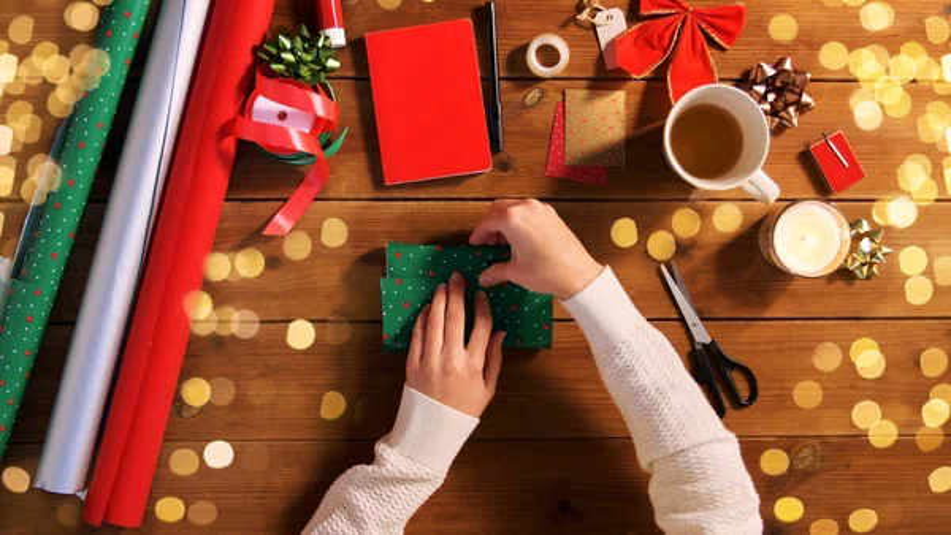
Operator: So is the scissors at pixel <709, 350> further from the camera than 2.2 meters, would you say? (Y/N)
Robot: N.
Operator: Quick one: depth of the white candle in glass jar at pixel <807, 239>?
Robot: 0.948 meters.
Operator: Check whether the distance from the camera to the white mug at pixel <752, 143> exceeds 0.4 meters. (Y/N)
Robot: Y.
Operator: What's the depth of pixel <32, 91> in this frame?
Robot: 0.938 meters.
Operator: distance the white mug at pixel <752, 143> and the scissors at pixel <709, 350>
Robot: 0.217 meters.
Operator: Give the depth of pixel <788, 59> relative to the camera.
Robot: 0.959 meters.
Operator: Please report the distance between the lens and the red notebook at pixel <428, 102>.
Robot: 0.951 meters.
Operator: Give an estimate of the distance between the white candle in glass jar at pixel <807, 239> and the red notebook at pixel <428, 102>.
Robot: 0.415 meters.
